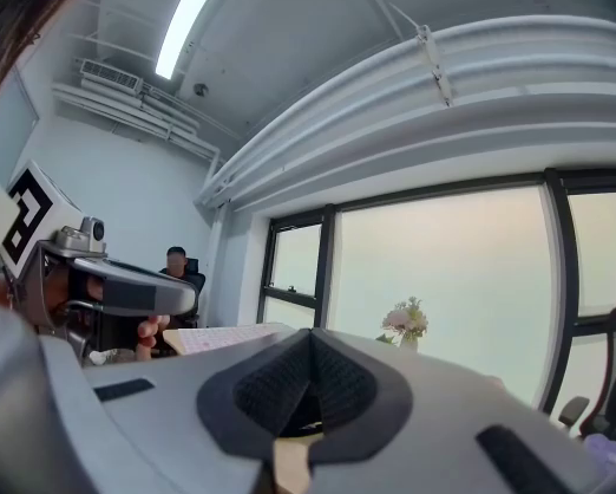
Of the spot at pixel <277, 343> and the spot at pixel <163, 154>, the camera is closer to the spot at pixel <277, 343>.
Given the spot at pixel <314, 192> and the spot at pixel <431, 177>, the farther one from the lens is the spot at pixel <314, 192>.
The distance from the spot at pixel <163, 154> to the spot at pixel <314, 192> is 250.2 cm.
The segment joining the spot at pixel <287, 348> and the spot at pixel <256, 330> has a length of 115.2 cm.
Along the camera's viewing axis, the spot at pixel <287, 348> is 8.9 cm out.
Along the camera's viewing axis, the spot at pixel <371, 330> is 124.1 cm out.
